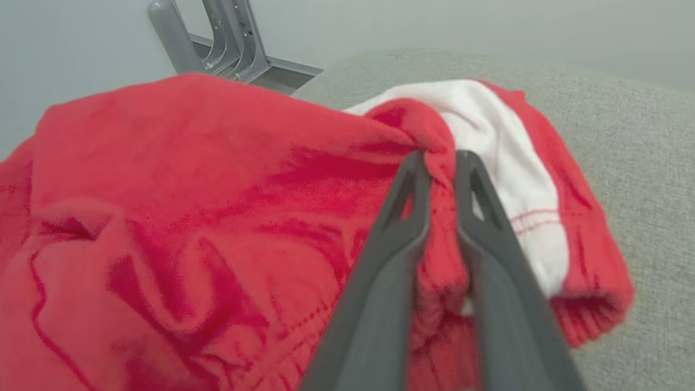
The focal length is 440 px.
The red-and-white garment near column 167, row 190 is how far from the camera?

About 13.8 centimetres

Pixel column 63, row 12 is how far from the camera?

About 59.9 centimetres

Pixel column 540, row 93 is how far from the camera?

About 26.6 centimetres

Pixel column 107, row 4 is how far from the camera?

About 64.0 centimetres

Pixel column 301, row 162 is how far from the camera?

About 13.3 centimetres

Pixel column 373, row 1 is how far from the camera?

About 66.1 centimetres

